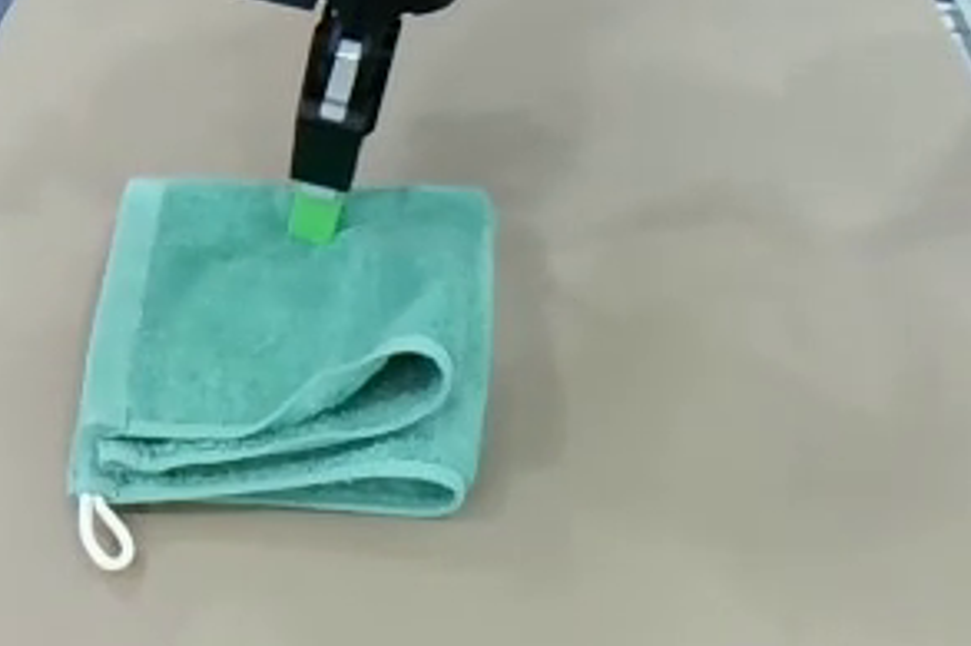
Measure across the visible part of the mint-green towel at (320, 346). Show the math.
Actual size ≈ 17.7 cm
Endpoints: (93, 336), (487, 354)
Apparent size = √((487 − 93)² + (354 − 336)²) = 394 px
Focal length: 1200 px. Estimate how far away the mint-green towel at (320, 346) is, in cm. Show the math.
Distance = focal length × actual size ÷ apparent size = 1200 × 17.7 ÷ 394 = 53.9 cm
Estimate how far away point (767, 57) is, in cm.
65.2
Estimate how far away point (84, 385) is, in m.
0.521
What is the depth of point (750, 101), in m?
0.630
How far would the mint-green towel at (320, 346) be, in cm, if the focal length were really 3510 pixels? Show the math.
Distance = focal length × actual size ÷ apparent size = 3510 × 17.7 ÷ 394 = 157.7 cm
